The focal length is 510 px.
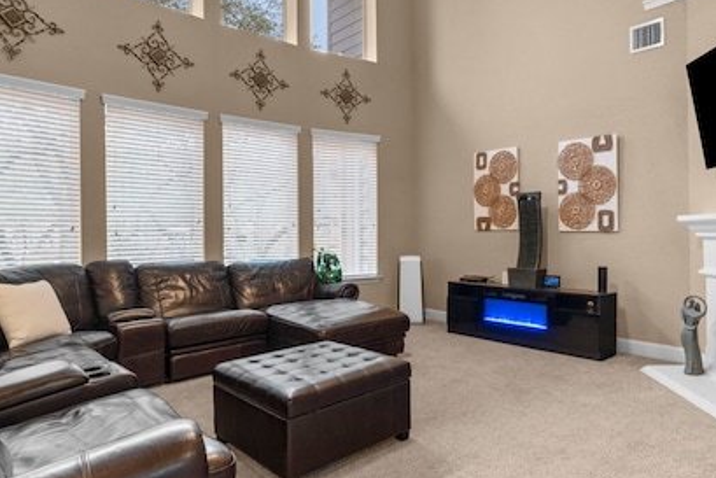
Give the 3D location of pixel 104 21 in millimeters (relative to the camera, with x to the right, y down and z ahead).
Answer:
(-2217, -1936, 4710)

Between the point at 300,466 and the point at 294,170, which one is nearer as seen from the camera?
the point at 300,466

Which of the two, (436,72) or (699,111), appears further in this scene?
(436,72)

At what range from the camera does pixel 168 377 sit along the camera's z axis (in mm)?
4279

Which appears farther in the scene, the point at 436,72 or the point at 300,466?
the point at 436,72

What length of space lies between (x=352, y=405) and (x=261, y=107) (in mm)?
3883

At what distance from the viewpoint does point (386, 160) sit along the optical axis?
660 centimetres

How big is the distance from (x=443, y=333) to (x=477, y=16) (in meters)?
3.79

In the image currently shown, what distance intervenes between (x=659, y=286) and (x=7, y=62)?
5.73 metres

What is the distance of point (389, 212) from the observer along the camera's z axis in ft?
21.8

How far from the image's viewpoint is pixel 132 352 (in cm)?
405

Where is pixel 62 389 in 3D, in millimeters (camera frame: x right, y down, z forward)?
(-1311, 670, 2502)

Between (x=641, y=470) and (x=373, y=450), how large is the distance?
4.51 ft

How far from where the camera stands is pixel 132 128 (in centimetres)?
492

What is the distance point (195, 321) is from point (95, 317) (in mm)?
770

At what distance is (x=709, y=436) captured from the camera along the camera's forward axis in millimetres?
2727

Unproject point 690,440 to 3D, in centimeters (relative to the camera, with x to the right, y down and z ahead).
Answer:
(188, 113, 270)

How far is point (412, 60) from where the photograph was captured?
6.79 metres

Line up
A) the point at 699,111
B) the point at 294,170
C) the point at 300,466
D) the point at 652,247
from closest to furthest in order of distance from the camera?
the point at 300,466 → the point at 699,111 → the point at 652,247 → the point at 294,170

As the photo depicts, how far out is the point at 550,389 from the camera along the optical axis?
3669 mm

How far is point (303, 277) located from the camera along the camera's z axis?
17.9 ft

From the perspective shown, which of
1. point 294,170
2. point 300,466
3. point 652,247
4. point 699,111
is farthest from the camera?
point 294,170

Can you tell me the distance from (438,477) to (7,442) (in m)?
1.77
